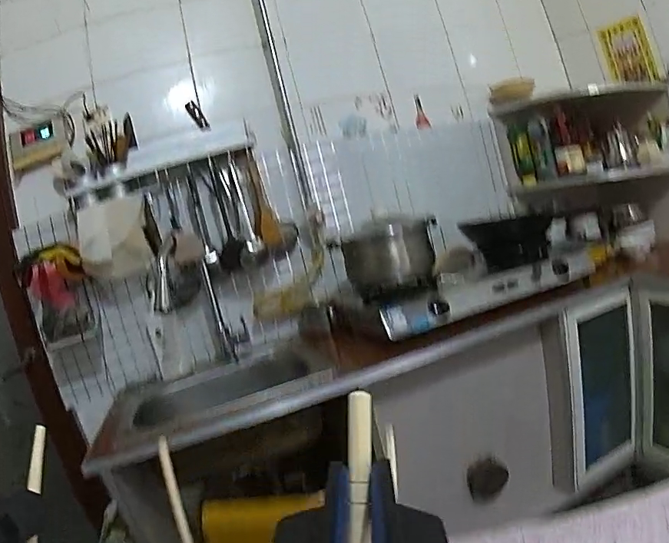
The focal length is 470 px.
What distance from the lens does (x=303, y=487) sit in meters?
1.29

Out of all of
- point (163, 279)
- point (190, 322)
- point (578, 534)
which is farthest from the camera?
point (190, 322)

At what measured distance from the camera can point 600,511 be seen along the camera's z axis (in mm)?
362

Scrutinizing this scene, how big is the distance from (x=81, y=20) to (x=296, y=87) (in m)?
0.81

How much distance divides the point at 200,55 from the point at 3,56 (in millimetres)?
722

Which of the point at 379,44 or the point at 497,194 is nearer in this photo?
the point at 379,44

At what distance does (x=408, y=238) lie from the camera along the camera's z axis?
3.944 ft

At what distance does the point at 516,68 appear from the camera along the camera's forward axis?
1.80m

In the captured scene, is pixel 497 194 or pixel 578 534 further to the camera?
pixel 497 194

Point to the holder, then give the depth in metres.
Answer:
[240,523], 0.260 metres

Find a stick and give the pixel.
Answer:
(180, 515)

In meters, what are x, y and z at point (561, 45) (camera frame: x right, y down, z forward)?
(1.024, -1.103, 1.854)

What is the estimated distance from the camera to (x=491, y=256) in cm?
139.1

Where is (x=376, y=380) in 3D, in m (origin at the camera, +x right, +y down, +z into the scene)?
(0.089, 0.228, 0.973)

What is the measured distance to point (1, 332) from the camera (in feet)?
4.11

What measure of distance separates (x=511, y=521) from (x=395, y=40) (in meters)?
1.71

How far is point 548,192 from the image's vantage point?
1.75 m

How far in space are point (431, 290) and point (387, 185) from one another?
0.57 metres

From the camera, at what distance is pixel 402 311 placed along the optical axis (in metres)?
1.08
